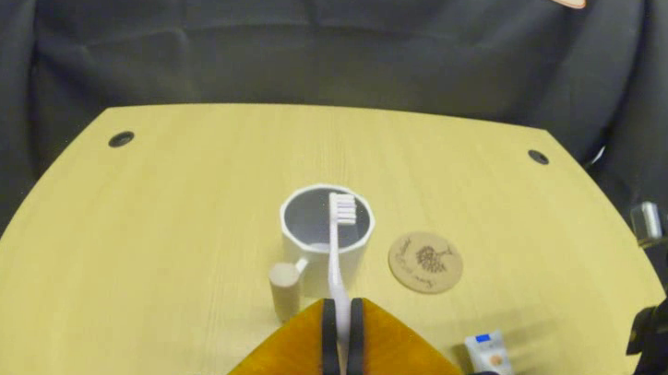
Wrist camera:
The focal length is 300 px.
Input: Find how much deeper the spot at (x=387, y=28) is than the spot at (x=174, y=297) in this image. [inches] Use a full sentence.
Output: Along the viewing axis, the spot at (x=387, y=28) lies beyond the spot at (x=174, y=297) by 12.3 inches.
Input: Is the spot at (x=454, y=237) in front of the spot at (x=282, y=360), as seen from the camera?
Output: no
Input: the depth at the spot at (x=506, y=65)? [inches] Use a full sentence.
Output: The distance between the lens and the spot at (x=506, y=65) is 24.8 inches.
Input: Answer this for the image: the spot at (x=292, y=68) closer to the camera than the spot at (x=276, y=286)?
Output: no
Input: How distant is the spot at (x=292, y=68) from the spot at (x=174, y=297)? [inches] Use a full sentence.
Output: The Euclidean distance from the spot at (x=174, y=297) to the spot at (x=292, y=68) measures 24.2 inches.
